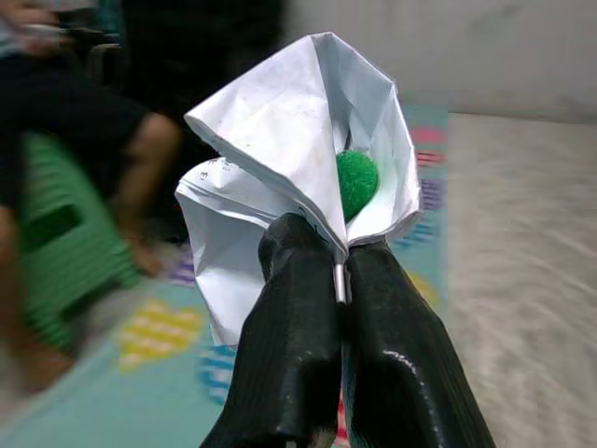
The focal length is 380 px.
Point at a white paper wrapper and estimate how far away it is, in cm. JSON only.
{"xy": [313, 103], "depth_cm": 9.5}
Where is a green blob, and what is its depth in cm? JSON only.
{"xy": [357, 172], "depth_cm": 10.2}
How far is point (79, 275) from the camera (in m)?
0.995
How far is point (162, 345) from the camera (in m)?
0.506
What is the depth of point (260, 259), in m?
0.089
